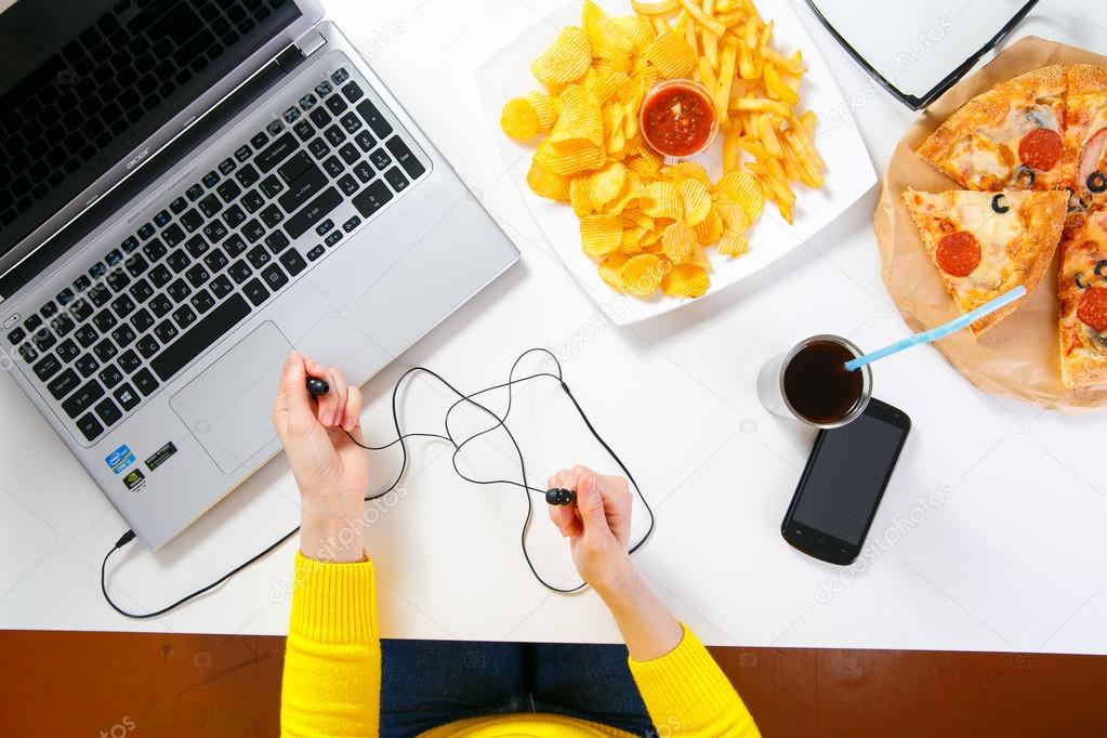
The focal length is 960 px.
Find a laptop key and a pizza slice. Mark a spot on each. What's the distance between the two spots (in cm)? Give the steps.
Laptop key: at (199, 337), depth ≈ 72.1 cm
Pizza slice: at (989, 241), depth ≈ 77.8 cm
Gap across the image ≈ 62.3 cm
Depth gap = 77.8 - 72.1 = 5.7 cm
Distance = sqrt(gap across the image^2 + depth gap^2) = sqrt(62.3^2 + 5.7^2) = 62.6 cm
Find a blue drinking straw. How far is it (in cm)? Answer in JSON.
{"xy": [939, 331], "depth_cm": 68.2}
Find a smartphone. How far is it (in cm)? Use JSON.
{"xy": [845, 484], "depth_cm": 76.0}
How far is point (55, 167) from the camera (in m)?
0.669
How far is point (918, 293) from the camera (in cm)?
76.3
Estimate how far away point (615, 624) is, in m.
0.763
